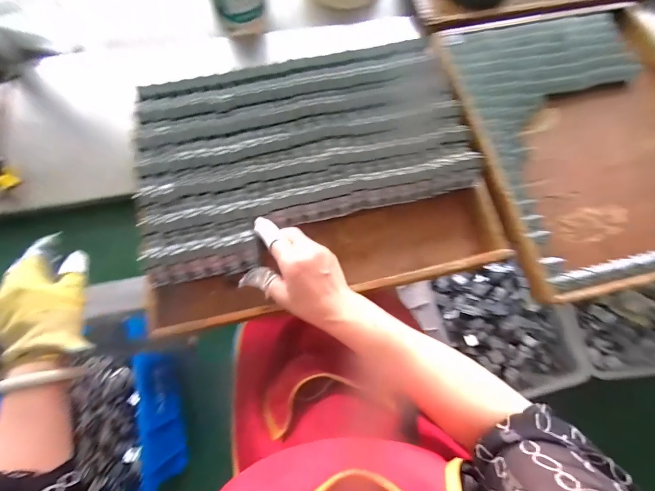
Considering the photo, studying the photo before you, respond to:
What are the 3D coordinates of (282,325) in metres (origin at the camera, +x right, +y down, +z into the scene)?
(-0.088, 0.156, 0.595)

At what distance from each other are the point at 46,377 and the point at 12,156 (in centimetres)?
47.1

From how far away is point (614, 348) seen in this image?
893 millimetres

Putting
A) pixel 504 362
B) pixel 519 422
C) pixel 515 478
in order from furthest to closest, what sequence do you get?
1. pixel 504 362
2. pixel 519 422
3. pixel 515 478

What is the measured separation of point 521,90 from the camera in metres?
0.541

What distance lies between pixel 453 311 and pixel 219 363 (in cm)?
83.5

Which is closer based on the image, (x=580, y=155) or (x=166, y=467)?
(x=580, y=155)

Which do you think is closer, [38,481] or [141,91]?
[38,481]

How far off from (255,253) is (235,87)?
0.276 meters

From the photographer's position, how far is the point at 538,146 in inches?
19.88

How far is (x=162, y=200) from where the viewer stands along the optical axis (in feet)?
1.390

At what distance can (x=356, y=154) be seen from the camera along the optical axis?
44.5cm

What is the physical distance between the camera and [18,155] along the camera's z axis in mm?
560

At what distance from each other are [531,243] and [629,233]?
178 mm

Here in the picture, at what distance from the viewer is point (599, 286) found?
16.71 inches

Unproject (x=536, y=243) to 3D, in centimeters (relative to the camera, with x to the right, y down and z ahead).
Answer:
(30.1, -0.3, 44.3)

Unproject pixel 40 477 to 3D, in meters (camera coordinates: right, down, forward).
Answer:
(-0.274, 0.221, 0.292)

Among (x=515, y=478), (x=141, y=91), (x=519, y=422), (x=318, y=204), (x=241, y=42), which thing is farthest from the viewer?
(x=241, y=42)

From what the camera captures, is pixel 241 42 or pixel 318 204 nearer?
pixel 318 204

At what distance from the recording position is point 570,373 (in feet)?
2.902

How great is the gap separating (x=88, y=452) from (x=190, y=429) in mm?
286

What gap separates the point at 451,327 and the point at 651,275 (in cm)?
53.0

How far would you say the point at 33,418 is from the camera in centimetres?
31.5
